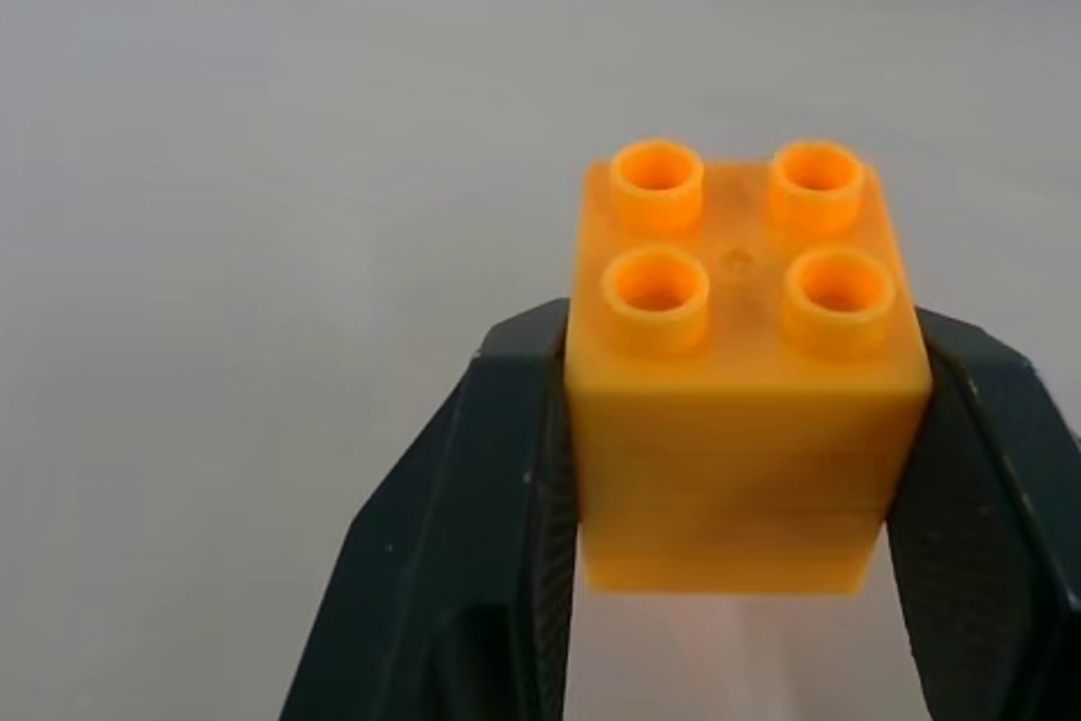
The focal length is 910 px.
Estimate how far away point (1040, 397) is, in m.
0.07
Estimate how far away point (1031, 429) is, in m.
0.07
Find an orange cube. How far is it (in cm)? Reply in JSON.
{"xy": [743, 367], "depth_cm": 7.7}
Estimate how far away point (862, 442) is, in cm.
8.0
